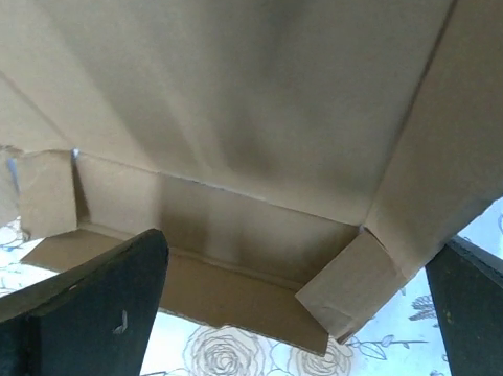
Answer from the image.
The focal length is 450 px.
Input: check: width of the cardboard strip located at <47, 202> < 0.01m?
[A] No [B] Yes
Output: A
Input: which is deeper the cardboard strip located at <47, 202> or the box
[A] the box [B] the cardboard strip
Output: B
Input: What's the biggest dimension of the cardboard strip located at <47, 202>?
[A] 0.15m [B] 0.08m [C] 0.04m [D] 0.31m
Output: C
